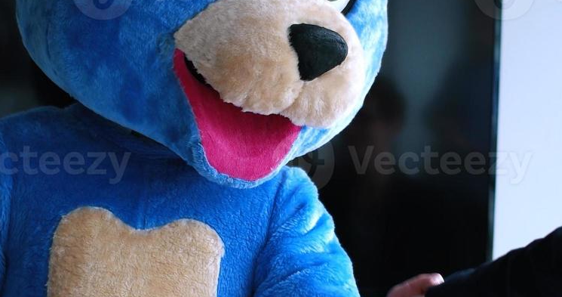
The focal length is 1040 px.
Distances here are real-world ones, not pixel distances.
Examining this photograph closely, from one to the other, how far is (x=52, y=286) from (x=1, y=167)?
19 centimetres

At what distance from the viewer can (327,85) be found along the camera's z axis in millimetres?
1387

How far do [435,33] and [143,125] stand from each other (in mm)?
1349

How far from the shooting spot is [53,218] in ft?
4.81

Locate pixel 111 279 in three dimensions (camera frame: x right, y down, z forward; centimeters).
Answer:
(-23, 18, 143)

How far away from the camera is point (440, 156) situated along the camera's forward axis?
260cm

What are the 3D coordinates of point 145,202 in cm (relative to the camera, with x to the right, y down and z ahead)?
(-19, 8, 149)

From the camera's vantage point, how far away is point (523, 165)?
2680 mm

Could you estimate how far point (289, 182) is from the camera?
1.59 m

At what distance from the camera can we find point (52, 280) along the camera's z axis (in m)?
1.44

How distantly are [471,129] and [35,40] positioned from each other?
1393 millimetres

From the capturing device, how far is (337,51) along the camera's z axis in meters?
1.38

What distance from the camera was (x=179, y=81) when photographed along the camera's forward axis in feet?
4.58

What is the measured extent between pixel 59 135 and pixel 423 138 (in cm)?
127

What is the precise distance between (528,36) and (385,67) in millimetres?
398

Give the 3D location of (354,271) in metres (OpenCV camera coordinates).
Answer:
(0.19, 0.31, 2.60)

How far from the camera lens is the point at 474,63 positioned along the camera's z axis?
262 cm

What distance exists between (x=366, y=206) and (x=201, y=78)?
1.25m
